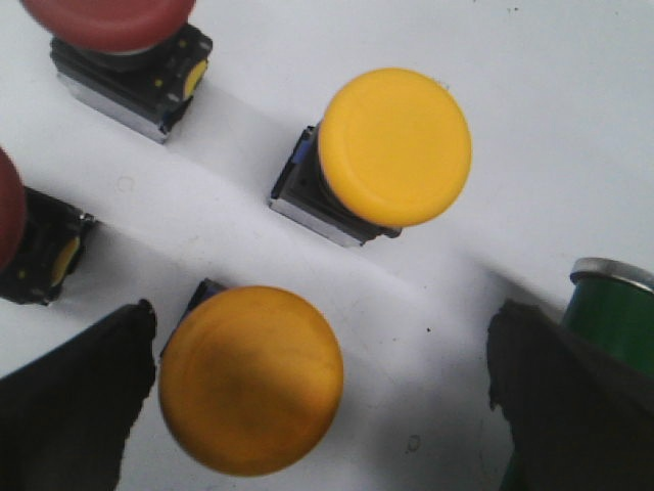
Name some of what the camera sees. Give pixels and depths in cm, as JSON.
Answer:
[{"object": "yellow button", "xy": [250, 380], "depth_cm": 10.4}, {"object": "green cylinder", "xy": [608, 318], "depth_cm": 13.7}, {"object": "white tabletop", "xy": [572, 92], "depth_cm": 22.7}]

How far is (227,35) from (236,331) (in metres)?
0.127

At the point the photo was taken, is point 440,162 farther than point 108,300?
No

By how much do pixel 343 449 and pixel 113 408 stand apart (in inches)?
4.45

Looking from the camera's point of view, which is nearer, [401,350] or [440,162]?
[440,162]

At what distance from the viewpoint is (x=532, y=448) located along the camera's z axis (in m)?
0.091

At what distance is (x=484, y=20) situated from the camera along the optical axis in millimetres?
219

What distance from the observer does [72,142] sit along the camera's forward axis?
171 millimetres

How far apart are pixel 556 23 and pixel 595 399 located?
0.204 metres

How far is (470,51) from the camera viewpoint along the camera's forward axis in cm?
21.6

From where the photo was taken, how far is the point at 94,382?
0.082 m

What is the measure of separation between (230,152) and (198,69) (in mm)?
41

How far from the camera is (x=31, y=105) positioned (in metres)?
0.169

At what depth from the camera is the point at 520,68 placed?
0.221 metres

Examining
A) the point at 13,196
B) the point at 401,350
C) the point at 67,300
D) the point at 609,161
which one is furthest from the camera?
the point at 609,161

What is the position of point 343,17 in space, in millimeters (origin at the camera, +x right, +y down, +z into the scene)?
(6, -82, 203)

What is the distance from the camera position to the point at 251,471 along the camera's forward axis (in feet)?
0.338

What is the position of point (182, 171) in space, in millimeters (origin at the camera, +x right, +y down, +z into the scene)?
(-52, -18, 179)
